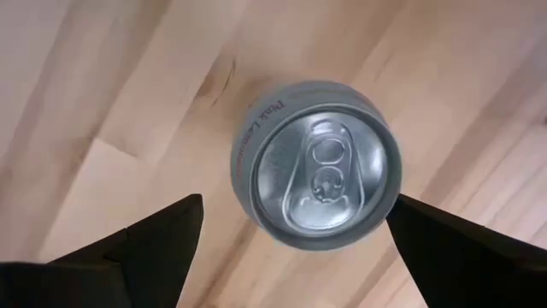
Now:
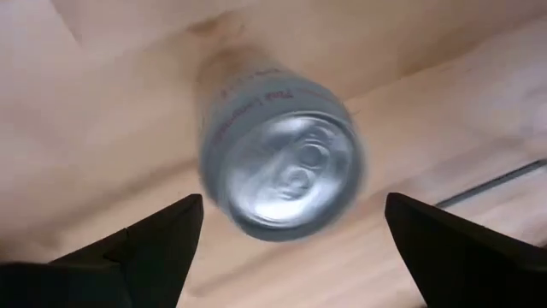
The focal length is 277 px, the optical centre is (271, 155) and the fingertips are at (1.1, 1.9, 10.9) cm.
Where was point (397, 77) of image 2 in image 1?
out of view
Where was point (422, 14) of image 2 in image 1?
out of view
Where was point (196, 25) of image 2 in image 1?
[200, 88]
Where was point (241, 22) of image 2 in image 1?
[231, 59]
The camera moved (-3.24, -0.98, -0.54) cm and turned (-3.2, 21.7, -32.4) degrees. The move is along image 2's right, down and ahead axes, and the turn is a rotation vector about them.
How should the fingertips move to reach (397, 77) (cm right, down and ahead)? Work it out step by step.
Same point in image 1: out of view, so can't triangulate
Depth by eye ~ 23.2 cm
Right of the camera ~ 10.7 cm
Down from the camera ~ -6.5 cm
From the fingertips = (right, down, depth) - fingertips = (10.7, -6.5, 23.2) - (1.1, 1.9, 10.9) = (9.6, -8.4, 12.3) cm
Would closing now pinch that exact spot? no
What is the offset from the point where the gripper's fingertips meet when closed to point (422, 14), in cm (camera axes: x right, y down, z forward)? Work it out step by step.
Same point in image 1: out of view, so can't triangulate
Depth by eye ~ 21.2 cm
Right of the camera ~ 11.7 cm
Down from the camera ~ -10.9 cm
From the fingertips = (right, down, depth) - fingertips = (11.7, -10.9, 21.2) - (1.1, 1.9, 10.9) = (10.6, -12.8, 10.3) cm
Would closing now pinch that exact spot? no
